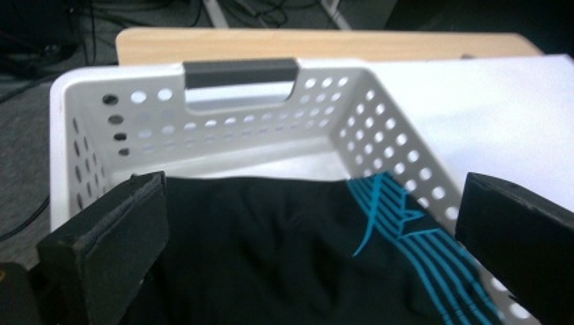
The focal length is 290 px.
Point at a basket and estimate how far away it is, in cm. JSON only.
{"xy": [290, 118], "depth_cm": 24.4}
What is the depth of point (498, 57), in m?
0.505
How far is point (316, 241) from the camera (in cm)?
18.5
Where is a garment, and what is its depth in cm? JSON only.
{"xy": [291, 252], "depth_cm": 18.3}
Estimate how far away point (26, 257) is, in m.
0.716
